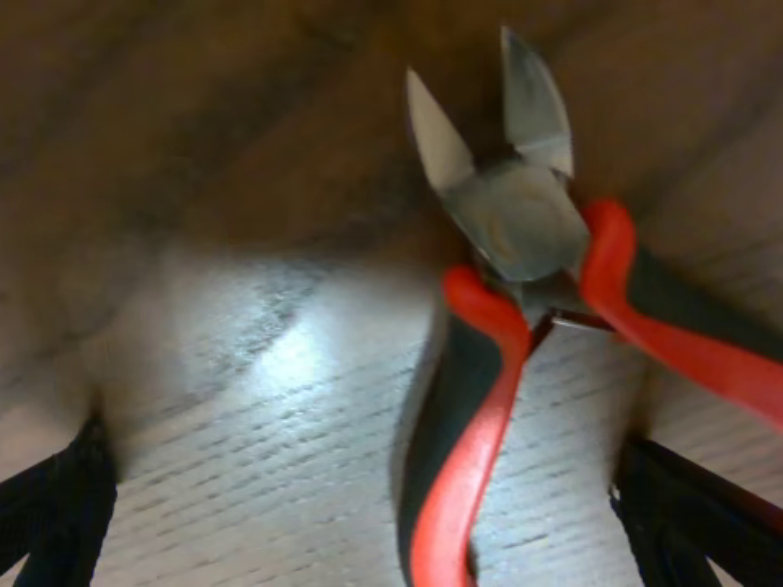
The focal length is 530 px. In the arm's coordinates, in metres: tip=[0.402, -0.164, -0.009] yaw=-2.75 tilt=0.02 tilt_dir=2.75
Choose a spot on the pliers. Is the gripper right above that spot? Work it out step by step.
Pliers: pixel (534, 238)
Spot straight below the gripper: (359, 474)
Offset right in the picture ≈ 0.021 m
Offset up in the picture ≈ 0.051 m
Picture right, in the arm's axes = (cos(yaw), sin(yaw)) = (cos(-2.75), sin(-2.75)) = (-0.924, -0.382)
Picture up, in the arm's axes = (-sin(yaw), cos(yaw)) = (0.382, -0.924)
Move = offset right × picture right + offset up × picture up = 0.021 × (-0.924, -0.382) + 0.051 × (0.382, -0.924) = (0.000, -0.055) m
Target = tip + move = (0.402, -0.164) + (0.000, -0.055) = (0.402, -0.219) m
Distance to move = √(0.000² + (-0.055)²) = 0.055 m
Lined up (within 0.02 m)? 0.055 ≥ 0.02, so no
